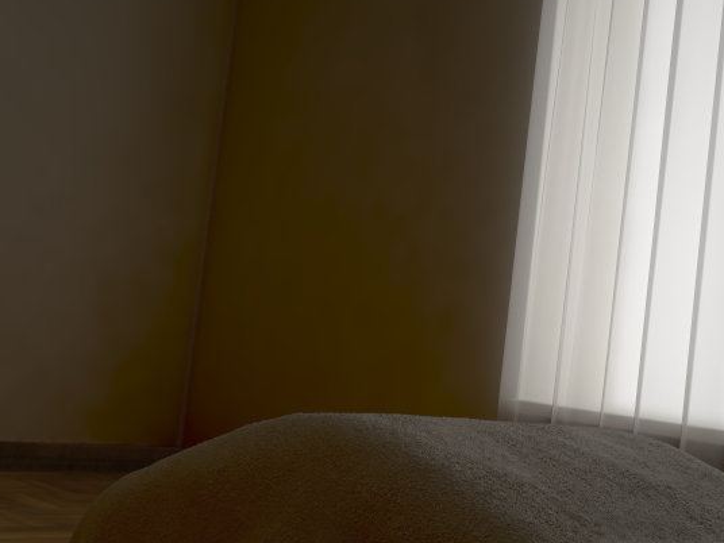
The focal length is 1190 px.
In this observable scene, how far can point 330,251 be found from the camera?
4.25 m

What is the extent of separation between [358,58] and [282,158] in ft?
1.67

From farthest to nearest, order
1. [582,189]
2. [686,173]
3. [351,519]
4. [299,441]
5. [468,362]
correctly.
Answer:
[468,362] → [582,189] → [686,173] → [299,441] → [351,519]

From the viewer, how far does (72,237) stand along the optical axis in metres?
4.41

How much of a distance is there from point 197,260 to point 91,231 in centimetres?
50

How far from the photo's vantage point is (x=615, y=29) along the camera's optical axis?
332 cm

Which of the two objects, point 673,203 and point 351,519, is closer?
point 351,519

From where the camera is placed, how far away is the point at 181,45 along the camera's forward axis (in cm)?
470

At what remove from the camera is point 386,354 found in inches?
156

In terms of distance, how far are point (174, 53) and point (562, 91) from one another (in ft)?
6.06

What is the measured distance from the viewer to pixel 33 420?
4.33 meters

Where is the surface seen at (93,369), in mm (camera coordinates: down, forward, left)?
(367, 4491, 1008)

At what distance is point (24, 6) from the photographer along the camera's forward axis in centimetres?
424

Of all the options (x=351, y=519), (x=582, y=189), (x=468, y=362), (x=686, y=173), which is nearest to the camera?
(x=351, y=519)

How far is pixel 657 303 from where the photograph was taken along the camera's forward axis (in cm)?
312

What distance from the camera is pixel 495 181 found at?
3.72 metres

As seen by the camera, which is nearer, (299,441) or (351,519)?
(351,519)

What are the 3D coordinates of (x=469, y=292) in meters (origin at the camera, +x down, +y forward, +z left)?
(0.06, 3.74, -0.33)

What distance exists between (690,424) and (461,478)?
6.44 ft

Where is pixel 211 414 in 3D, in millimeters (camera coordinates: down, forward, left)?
(550, 4638, 584)

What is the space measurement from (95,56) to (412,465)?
3.56 metres

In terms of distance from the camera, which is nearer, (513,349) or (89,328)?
(513,349)

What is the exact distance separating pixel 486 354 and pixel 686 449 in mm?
808
